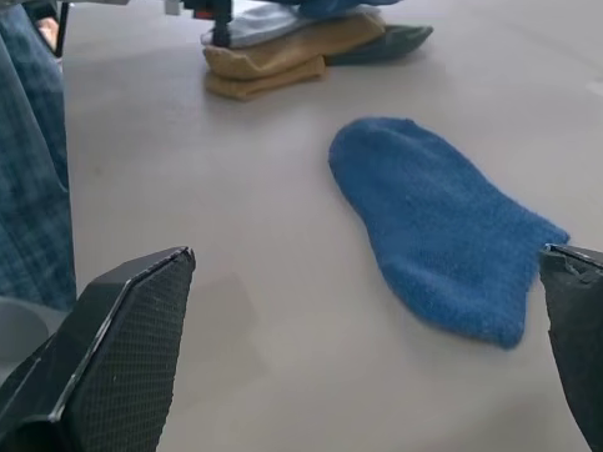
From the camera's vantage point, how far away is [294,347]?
19.6cm

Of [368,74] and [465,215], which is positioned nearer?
[465,215]

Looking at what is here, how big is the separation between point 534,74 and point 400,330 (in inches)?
10.29

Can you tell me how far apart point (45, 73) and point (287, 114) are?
1.908 feet

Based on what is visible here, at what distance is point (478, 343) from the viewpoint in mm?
188

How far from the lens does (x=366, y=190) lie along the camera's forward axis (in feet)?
0.861

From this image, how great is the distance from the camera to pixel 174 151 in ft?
1.034

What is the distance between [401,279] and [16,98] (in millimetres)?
658

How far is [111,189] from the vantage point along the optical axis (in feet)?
0.962

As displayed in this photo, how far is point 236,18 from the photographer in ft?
1.339

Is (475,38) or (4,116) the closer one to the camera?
(475,38)

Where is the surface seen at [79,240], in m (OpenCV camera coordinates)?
(-0.117, 0.007, 0.263)

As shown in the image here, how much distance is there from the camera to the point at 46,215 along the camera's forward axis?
74.8 cm

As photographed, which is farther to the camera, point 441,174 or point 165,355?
point 441,174

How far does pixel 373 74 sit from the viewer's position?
0.374 metres

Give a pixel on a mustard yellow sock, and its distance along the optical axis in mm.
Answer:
(282, 53), 370 mm

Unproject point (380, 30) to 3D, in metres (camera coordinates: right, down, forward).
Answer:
(0.063, -0.157, 0.388)
